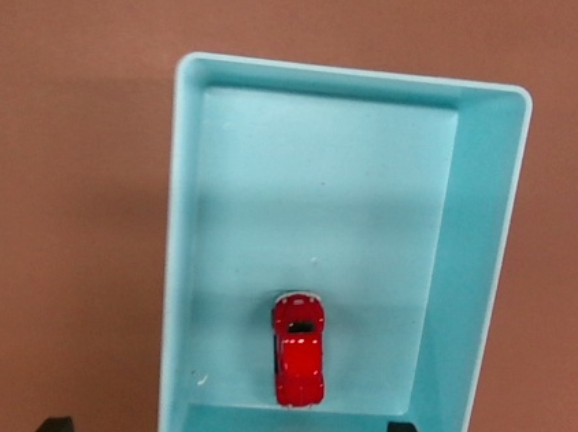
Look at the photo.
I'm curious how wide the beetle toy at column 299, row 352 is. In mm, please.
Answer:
41 millimeters
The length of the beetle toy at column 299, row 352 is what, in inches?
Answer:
4.0 inches
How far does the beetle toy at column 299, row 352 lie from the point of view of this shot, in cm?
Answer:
46.1 centimeters
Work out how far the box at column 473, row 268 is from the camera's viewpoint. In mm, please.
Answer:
418 millimeters
